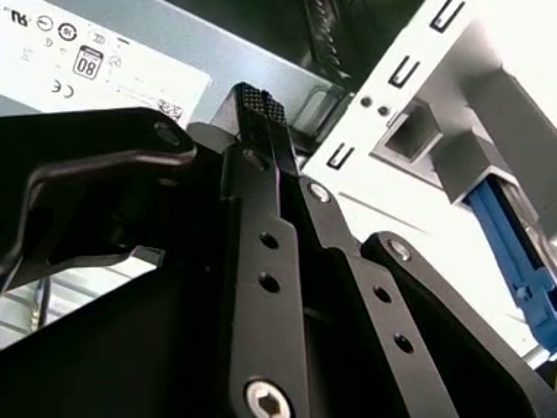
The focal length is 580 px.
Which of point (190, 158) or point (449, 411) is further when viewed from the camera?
point (190, 158)

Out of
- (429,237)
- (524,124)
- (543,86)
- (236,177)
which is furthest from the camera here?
(429,237)

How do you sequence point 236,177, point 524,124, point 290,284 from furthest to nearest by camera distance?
point 524,124, point 236,177, point 290,284

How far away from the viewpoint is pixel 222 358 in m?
0.068

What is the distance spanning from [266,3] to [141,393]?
0.664ft

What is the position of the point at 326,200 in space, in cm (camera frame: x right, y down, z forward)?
(1.0, -0.2, 12.9)

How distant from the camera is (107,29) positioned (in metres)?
0.192

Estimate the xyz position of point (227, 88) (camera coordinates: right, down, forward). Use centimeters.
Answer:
(-1.9, -4.4, 20.7)

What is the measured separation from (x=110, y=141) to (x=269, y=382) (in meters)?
0.053

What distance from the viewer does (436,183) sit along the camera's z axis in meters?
0.437

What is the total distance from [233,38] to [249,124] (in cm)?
6.5

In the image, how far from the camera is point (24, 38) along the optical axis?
192 millimetres

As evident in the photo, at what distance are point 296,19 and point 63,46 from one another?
99 mm

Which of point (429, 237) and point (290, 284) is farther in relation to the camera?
point (429, 237)

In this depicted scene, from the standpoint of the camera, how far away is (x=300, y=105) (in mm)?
213

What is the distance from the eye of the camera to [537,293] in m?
0.313

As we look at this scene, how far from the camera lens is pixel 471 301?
0.514 m

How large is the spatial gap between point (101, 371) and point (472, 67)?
1.162 feet

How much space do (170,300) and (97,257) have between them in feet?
0.077

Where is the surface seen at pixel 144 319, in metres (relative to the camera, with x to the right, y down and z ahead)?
(-0.018, 0.015, 0.079)

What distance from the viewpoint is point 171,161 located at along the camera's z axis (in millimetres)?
108

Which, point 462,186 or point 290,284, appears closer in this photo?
point 290,284

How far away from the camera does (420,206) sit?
1.476 ft
